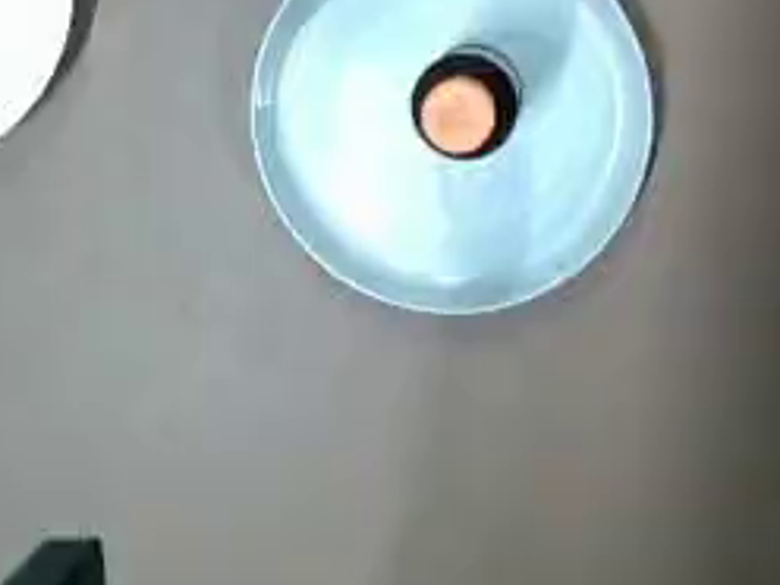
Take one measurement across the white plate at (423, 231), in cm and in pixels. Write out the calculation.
Real size ≈ 18.6 cm
Edge pixels: (253, 114), (652, 114)
Size in pixels = 652 − 253 = 399 px
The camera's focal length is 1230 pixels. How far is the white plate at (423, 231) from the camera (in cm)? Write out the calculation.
Distance = focal length × real size ÷ size in pixels = 1230 × 18.6 ÷ 399 = 57.3 cm
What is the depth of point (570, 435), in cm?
60.5
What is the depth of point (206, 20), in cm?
57.3
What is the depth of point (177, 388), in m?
0.605
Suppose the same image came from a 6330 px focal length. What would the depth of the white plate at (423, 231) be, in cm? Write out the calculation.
Distance = focal length × real size ÷ size in pixels = 6330 × 18.6 ÷ 399 = 295.1 cm
